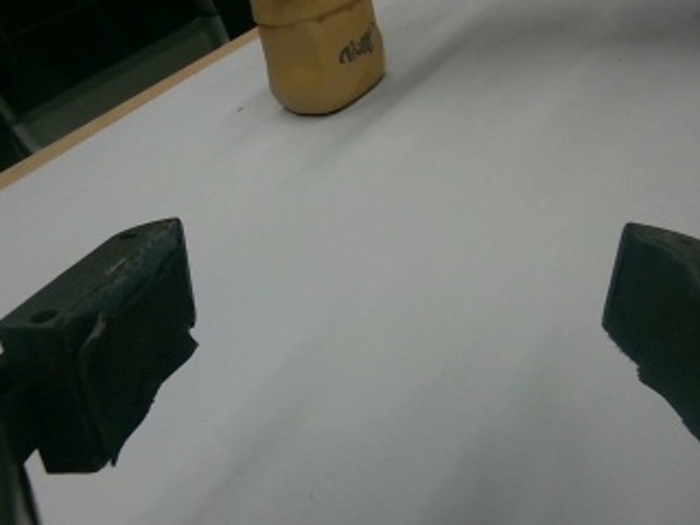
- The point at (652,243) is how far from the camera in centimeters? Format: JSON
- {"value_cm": 7.9}
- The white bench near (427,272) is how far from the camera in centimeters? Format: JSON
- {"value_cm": 19.6}
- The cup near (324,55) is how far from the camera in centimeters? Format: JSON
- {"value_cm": 29.5}
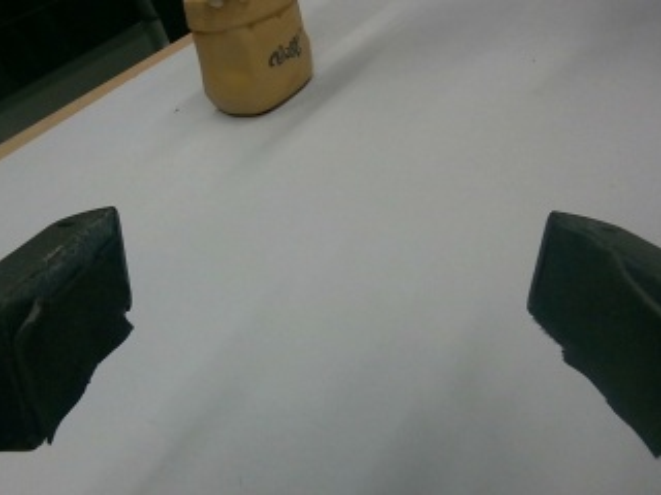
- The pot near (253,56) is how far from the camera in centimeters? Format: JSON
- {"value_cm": 29.0}
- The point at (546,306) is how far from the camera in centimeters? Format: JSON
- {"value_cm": 9.4}
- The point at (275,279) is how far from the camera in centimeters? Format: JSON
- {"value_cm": 20.0}
